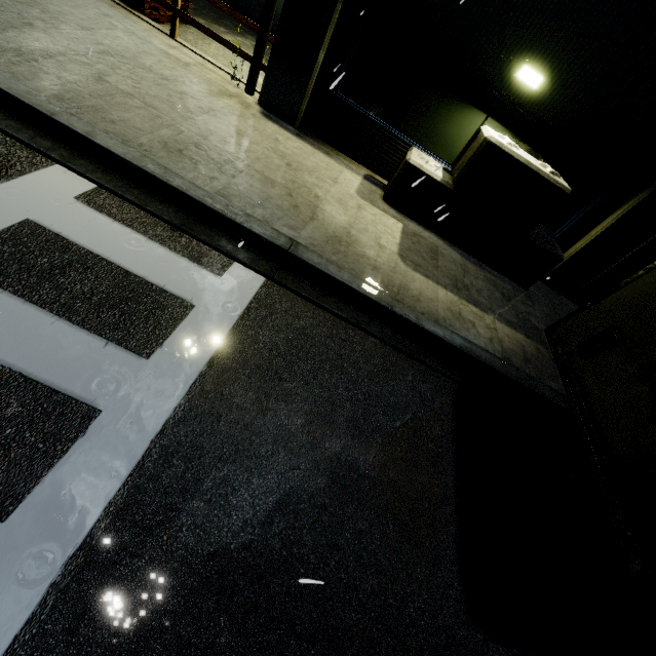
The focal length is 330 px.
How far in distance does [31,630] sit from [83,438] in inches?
42.5

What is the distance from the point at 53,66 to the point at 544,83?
8186 mm

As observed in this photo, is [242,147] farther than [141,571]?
Yes

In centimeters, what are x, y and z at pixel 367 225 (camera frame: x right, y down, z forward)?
(72, -189, 605)

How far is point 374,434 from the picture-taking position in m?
3.63

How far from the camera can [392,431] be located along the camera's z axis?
3767mm

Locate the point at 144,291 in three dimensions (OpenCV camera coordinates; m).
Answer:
(-1.94, -0.39, 3.46)

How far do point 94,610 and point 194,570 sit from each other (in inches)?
22.3

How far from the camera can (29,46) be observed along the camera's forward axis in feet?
15.8

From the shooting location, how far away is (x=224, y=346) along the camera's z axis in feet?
11.4

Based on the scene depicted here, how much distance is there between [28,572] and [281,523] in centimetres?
160

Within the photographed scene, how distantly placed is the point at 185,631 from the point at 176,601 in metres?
0.18

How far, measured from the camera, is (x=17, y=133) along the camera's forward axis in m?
3.94

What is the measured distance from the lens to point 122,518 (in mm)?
2285

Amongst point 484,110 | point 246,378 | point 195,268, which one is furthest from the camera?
point 484,110

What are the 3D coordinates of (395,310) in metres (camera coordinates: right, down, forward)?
(0.98, -0.25, 4.74)

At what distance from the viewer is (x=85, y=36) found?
18.9 feet

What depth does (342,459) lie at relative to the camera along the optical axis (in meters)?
3.28

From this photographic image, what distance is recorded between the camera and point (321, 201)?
5839 mm

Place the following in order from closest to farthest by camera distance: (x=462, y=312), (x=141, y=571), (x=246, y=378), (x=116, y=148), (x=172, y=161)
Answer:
(x=141, y=571) < (x=246, y=378) < (x=116, y=148) < (x=172, y=161) < (x=462, y=312)

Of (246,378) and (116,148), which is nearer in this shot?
(246,378)

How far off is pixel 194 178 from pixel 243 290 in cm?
190

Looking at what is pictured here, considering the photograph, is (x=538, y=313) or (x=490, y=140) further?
(x=538, y=313)
